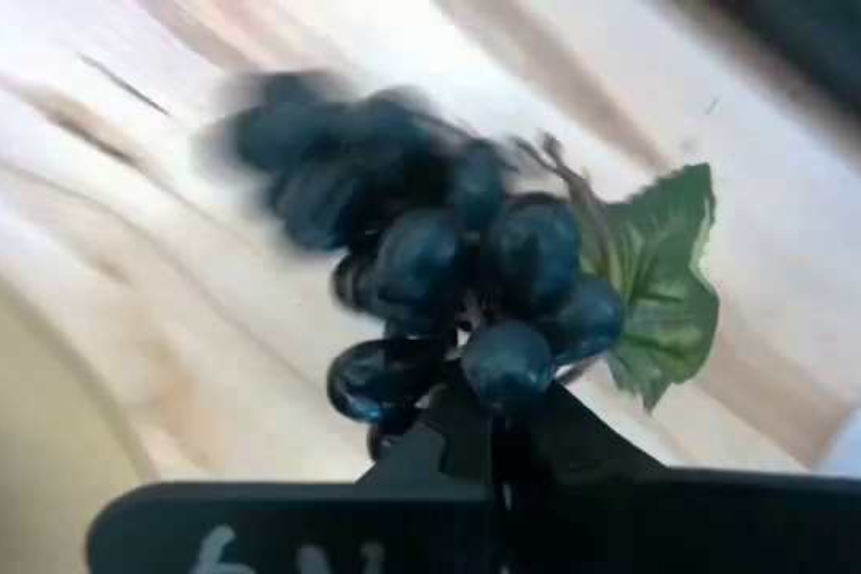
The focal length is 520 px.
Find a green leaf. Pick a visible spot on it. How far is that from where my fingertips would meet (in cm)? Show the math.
Where the fingertips would meet: at (486, 380), depth ≈ 10.9 cm
Green leaf: at (646, 231), depth ≈ 17.5 cm
Forward = object depth − fingertip depth = 17.5 − 10.9 = 6.6 cm
Right of the fingertips ≈ 6.1 cm
Down from the fingertips ≈ -3.9 cm
Straight-line distance = √(forward² + right² + down²) = √(6.6² + 6.1² + (-3.9)²) = 9.8 cm
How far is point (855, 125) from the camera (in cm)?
16.8
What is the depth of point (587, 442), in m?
0.067
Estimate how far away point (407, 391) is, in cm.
11.3
